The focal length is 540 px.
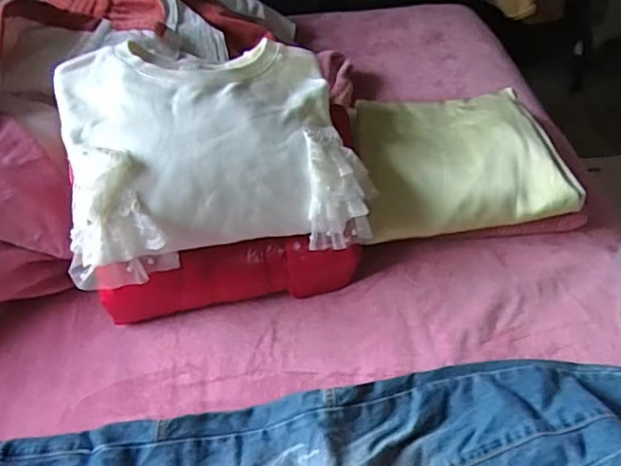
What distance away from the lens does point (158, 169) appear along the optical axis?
1.844 feet

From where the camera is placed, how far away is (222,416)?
580 mm

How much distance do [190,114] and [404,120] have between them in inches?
12.67

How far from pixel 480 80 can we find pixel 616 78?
976mm

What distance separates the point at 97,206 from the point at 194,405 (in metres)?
0.244

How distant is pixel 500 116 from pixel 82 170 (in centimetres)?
53.5

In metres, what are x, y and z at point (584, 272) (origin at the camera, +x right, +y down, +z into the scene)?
(0.358, 0.051, 0.701)

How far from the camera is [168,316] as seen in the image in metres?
0.676

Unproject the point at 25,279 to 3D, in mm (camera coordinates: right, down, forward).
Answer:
(-345, 57, 649)

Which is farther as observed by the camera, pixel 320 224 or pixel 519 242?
pixel 519 242

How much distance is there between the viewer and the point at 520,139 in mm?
706

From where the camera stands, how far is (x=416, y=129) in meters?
0.758

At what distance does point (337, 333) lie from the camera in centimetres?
65.4

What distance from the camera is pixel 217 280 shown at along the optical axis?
64.4 cm

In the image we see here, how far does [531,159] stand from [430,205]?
146mm

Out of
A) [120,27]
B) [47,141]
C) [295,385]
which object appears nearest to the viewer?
[295,385]

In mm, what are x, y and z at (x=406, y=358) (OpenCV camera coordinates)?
(111, 145, 623)

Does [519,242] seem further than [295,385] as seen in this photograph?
Yes

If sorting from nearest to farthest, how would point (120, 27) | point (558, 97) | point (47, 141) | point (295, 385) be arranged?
point (295, 385)
point (47, 141)
point (120, 27)
point (558, 97)

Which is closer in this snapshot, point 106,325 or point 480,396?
point 480,396

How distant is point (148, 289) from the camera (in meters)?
0.626

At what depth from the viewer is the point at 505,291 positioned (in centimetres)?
67.8

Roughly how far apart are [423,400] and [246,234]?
262 mm
